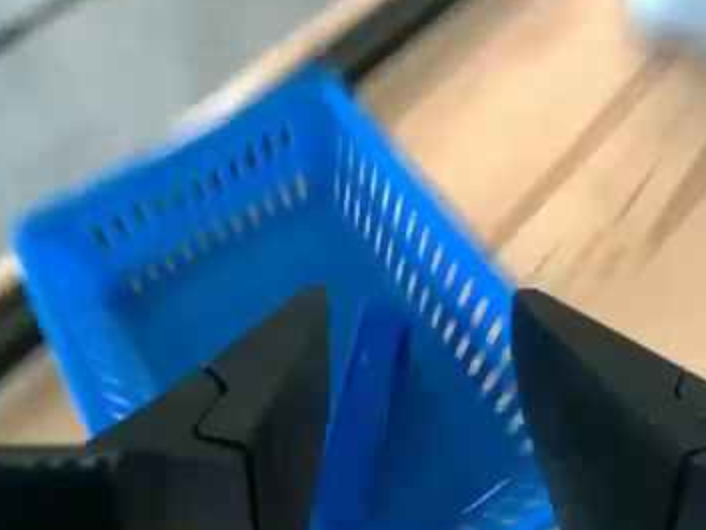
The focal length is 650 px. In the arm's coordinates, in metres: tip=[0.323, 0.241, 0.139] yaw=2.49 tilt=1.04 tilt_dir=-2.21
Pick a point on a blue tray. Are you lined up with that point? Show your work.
Blue tray: at (281, 277)
Where the gripper would land if it went straight down: (409, 522)
Offset right in the picture ~ -0.047 m
Offset up in the picture ~ 0.091 m
Picture right, in the arm's axes = (cos(yaw), sin(yaw)) = (cos(2.49), sin(2.49)) = (-0.795, 0.606)
Picture up, in the arm's axes = (-sin(yaw), cos(yaw)) = (-0.606, -0.795)
Move = offset right * picture right + offset up * picture up = -0.047 * (-0.795, 0.606) + 0.091 * (-0.606, -0.795) = (-0.018, -0.101) m
Goal = tip + move = (0.323, 0.241) + (-0.018, -0.101) = (0.305, 0.140) m
Distance to move = sqrt((-0.018)**2 + (-0.101)**2) = 0.103 m
Lined up (within 0.02 m)? 0.103 >= 0.02, so no
